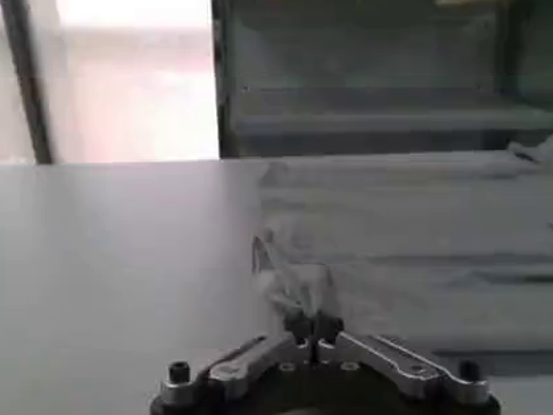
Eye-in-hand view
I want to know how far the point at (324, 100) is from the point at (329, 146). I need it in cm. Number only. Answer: 22.7
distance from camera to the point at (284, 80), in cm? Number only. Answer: 141.3
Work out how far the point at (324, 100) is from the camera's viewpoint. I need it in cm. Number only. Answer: 128.0
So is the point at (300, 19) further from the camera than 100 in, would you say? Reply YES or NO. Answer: NO
